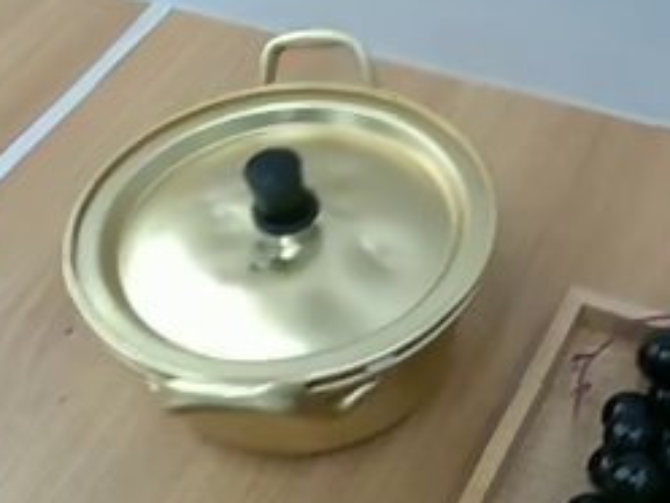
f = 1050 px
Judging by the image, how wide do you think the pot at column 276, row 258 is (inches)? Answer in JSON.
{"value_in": 6.5}

